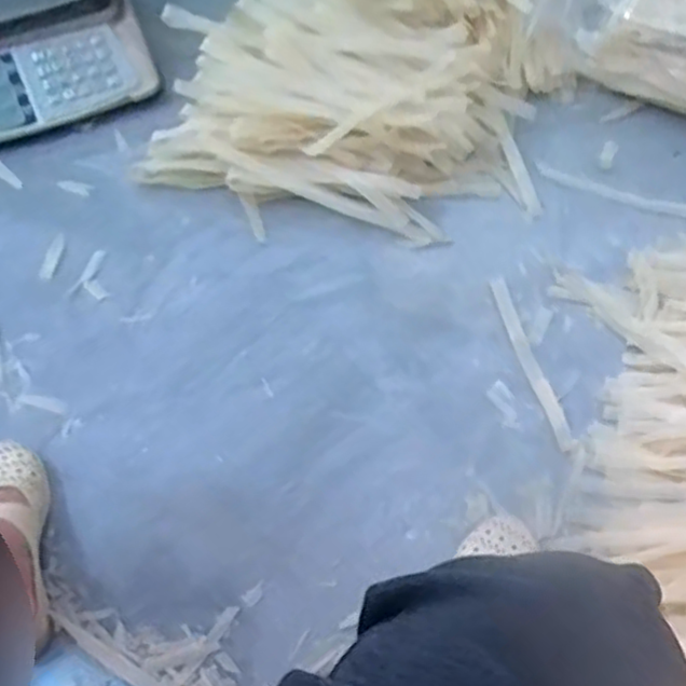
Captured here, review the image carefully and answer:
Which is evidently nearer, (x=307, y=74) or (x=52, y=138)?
(x=307, y=74)

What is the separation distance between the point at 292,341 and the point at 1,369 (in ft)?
1.203

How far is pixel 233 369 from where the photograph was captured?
0.934 metres

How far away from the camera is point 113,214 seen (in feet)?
3.563

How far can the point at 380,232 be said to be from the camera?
100.3 centimetres

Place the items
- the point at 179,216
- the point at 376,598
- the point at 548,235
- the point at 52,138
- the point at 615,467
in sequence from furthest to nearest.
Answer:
the point at 52,138, the point at 179,216, the point at 548,235, the point at 615,467, the point at 376,598

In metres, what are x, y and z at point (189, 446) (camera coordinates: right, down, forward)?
(-0.174, 0.125, 0.882)

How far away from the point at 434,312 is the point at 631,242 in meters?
0.271

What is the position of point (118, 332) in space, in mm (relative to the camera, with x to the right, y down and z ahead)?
(-273, -3, 987)

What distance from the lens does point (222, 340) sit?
0.952 m

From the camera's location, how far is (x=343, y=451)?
0.851m

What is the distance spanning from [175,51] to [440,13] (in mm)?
379

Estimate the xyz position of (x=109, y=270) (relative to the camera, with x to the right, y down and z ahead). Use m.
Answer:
(-0.294, -0.082, 1.044)

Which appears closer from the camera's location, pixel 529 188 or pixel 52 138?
pixel 529 188

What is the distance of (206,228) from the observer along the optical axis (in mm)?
1075

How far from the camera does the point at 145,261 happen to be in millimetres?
1057

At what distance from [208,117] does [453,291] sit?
40.6 cm

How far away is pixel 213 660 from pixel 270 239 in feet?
1.767

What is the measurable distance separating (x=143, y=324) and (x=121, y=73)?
0.444 meters

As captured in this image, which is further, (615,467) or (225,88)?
(225,88)

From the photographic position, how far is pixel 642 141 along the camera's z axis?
40.93 inches

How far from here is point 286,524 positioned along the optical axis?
808 mm

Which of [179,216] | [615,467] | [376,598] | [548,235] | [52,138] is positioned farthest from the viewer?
[52,138]
